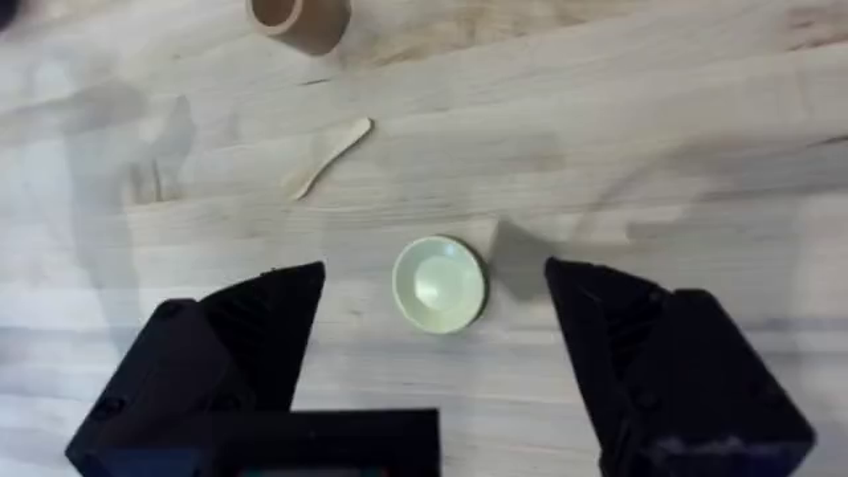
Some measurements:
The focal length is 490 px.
Before I do anything, I need to know how wide the pale green dish is.
(a) 3.2 inches (b) 1.8 inches (c) 0.5 inches (d) 1.0 inches
a
I need the actual distance from the pale green dish at (440, 281) to the wooden spoon at (326, 151), not the on-screen one.
(a) 9.9 inches (b) 6.2 inches
b
